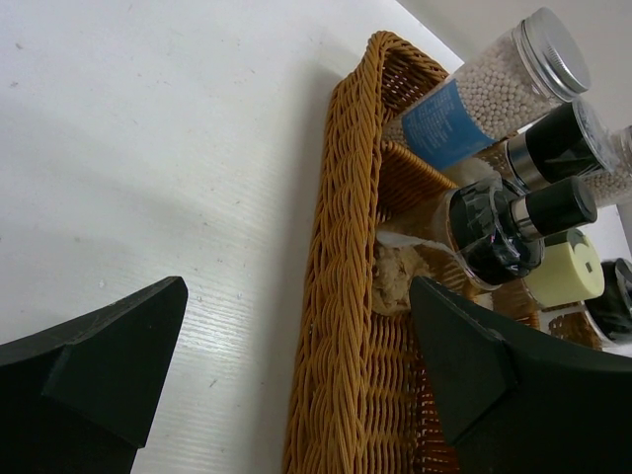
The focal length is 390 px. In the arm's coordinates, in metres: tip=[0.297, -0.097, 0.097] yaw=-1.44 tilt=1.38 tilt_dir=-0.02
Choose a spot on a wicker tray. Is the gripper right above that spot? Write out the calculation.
Wicker tray: at (362, 415)
Where the gripper would land: (209, 327)
Offset right in the picture ≈ 0.057 m
Offset up in the picture ≈ -0.045 m
Picture right, in the arm's axes = (cos(yaw), sin(yaw)) = (cos(-1.44), sin(-1.44)) = (0.130, -0.991)
Picture up, in the arm's axes = (-sin(yaw), cos(yaw)) = (0.991, 0.130)
Move = offset right × picture right + offset up × picture up = 0.057 × (0.130, -0.991) + (-0.045) × (0.991, 0.130) = (-0.037, -0.062) m
New position = tip + move = (0.297, -0.097) + (-0.037, -0.062) = (0.260, -0.159) m
Distance to move = √((-0.037)² + (-0.062)²) = 0.072 m
Lined up (within 0.02 m)? 0.072 ≥ 0.02, so no
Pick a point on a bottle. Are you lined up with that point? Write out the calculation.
Bottle: at (479, 234)
Where the gripper would land: (209, 327)
Offset right in the picture ≈ 0.094 m
Offset up in the picture ≈ 0.039 m
Picture right, in the arm's axes = (cos(yaw), sin(yaw)) = (cos(-1.44), sin(-1.44)) = (0.130, -0.991)
Picture up, in the arm's axes = (-sin(yaw), cos(yaw)) = (0.991, 0.130)
Move = offset right × picture right + offset up × picture up = 0.094 × (0.130, -0.991) + 0.039 × (0.991, 0.130) = (0.051, -0.088) m
New position = tip + move = (0.297, -0.097) + (0.051, -0.088) = (0.348, -0.185) m
Distance to move = √(0.051² + (-0.088)²) = 0.102 m
Lined up (within 0.02 m)? 0.102 ≥ 0.02, so no
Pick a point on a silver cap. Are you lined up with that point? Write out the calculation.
Silver cap: at (560, 66)
Where the gripper would land: (209, 327)
Offset right in the picture ≈ 0.127 m
Offset up in the picture ≈ 0.134 m
Picture right, in the arm's axes = (cos(yaw), sin(yaw)) = (cos(-1.44), sin(-1.44)) = (0.130, -0.991)
Picture up, in the arm's axes = (-sin(yaw), cos(yaw)) = (0.991, 0.130)
Move = offset right × picture right + offset up × picture up = 0.127 × (0.130, -0.991) + 0.134 × (0.991, 0.130) = (0.149, -0.108) m
New position = tip + move = (0.297, -0.097) + (0.149, -0.108) = (0.446, -0.205) m
Distance to move = √(0.149² + (-0.108)²) = 0.184 m
Lined up (within 0.02 m)? 0.184 ≥ 0.02, so no
